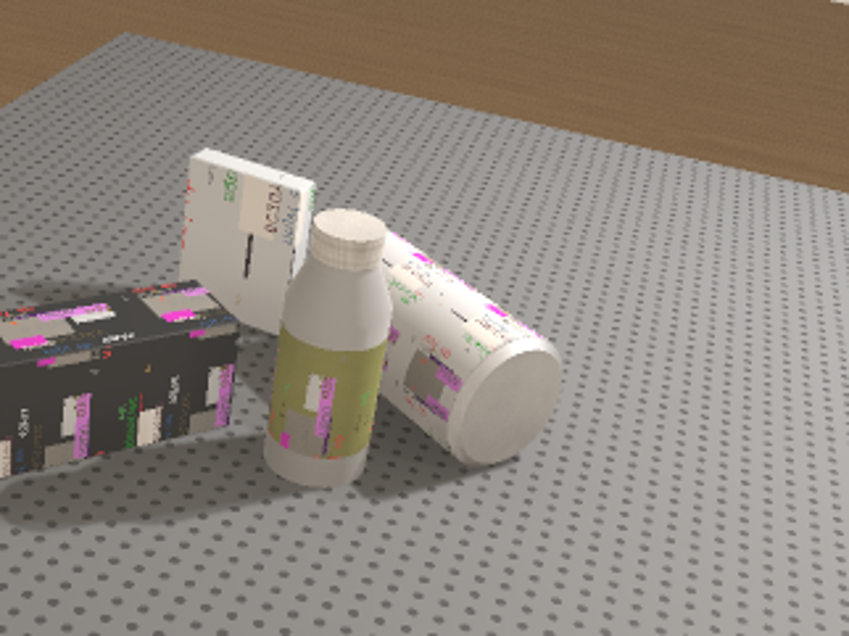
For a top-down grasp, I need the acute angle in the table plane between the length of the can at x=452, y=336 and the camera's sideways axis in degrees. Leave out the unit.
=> 52
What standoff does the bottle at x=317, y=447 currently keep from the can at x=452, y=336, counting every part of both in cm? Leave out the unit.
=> 1.7
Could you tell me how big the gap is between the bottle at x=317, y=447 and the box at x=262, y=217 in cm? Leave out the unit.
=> 8.3
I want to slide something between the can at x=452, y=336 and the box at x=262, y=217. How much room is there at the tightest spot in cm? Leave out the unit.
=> 1.6
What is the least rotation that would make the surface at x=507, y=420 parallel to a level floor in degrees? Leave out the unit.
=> 90
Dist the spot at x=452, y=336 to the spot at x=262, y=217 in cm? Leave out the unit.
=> 12.9
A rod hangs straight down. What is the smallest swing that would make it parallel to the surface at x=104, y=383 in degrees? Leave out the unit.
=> 0
